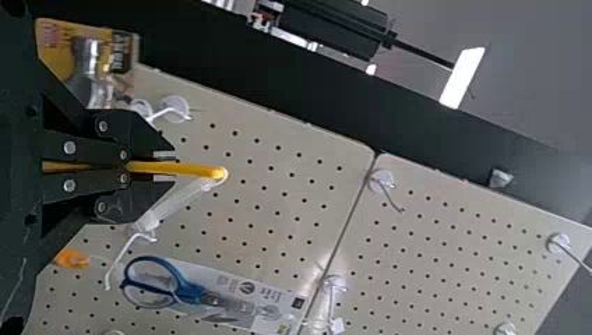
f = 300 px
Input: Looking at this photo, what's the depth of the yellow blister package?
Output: Roughly 279 mm.
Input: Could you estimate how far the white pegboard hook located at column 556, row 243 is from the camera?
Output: 467 mm, roughly.
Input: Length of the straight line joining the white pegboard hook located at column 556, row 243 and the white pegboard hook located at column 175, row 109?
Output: Straight line: 592 mm.
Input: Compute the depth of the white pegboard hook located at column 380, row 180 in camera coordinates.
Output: 414 mm or so.
